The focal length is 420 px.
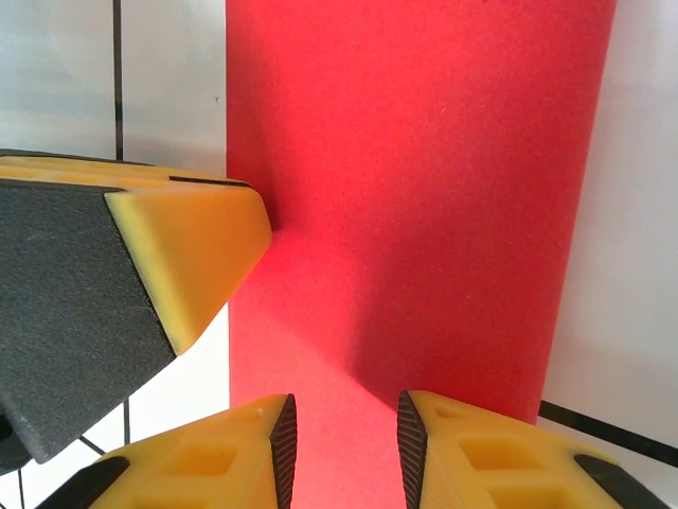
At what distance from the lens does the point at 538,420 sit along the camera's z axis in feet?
0.306

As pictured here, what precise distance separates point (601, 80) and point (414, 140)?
0.118ft

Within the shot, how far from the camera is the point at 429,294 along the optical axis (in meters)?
0.098

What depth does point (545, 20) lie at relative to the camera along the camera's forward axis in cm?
7.7

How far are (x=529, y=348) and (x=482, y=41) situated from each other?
0.209 ft

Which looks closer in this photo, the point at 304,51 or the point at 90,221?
the point at 90,221

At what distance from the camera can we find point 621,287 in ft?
0.264

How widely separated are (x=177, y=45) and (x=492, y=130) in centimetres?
9.6

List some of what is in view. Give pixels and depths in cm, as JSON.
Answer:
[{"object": "paper", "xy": [424, 180], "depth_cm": 9.4}]

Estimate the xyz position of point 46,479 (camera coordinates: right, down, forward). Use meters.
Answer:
(-0.160, 0.121, 0.227)

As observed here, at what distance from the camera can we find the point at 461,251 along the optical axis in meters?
0.092

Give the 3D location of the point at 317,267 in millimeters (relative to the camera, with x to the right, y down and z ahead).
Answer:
(-6, 2, 112)

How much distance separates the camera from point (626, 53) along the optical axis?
7.3 centimetres

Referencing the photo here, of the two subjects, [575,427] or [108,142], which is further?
[108,142]

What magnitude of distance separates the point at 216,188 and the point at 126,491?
6.2cm

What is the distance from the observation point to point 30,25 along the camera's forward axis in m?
0.157

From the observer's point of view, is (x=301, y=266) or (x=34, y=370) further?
(x=301, y=266)

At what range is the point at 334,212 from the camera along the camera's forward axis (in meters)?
0.106
